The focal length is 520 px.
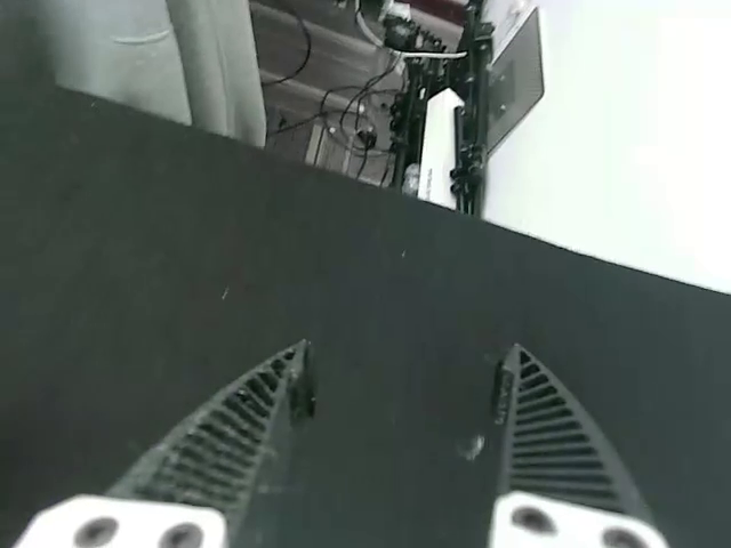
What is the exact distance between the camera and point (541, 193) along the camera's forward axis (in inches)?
30.81

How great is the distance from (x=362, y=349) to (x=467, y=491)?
10.4 cm

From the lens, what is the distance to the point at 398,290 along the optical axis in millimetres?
349

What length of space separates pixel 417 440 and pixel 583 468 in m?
0.234

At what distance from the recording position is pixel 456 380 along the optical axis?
0.333 metres

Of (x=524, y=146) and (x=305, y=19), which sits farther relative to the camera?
(x=305, y=19)

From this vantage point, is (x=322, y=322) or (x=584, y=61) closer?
(x=322, y=322)

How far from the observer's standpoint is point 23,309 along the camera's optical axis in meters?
0.291

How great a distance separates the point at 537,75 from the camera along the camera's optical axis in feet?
2.857

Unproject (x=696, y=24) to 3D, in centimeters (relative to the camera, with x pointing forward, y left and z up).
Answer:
(55.2, -36.2, 26.1)

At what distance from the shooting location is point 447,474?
30.9 cm

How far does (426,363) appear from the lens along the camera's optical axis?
0.333 meters

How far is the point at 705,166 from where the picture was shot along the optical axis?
51.6cm

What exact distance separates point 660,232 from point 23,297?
577mm

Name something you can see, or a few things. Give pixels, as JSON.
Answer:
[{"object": "grey curtain", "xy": [217, 57]}]

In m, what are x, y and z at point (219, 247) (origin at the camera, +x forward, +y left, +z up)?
(0.332, 0.089, 0.014)

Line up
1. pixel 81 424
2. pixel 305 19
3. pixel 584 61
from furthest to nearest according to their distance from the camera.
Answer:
pixel 305 19 → pixel 584 61 → pixel 81 424

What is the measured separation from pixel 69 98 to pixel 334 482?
0.300 metres
